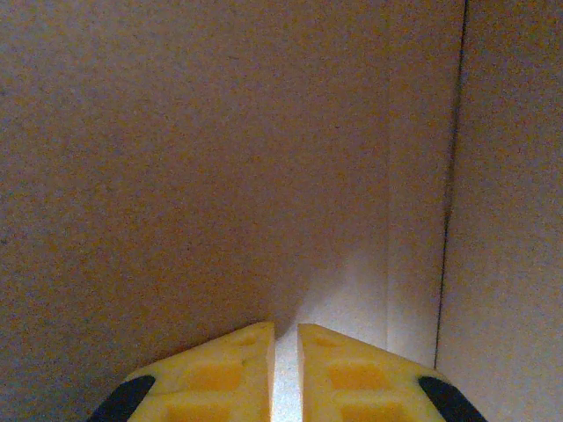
Query: How much distance separates the camera from the cardboard seen at (176,158), in centimeters?
Result: 6.8
Query: Find the distance between the surface at (260,78) and the camera. In centimeters, please.
Result: 7.6
Query: Measure the straight-line distance from the surface at (340,239) to the cardboard seen at (176,158). In centimeters, please.
Result: 5.8
Query: Is the surface at (262,366) in excess of 5 centimeters from the lens? True or false?
Result: True.
Query: What's the depth of the surface at (178,73) in this frame, in centimeters?
Result: 6.4
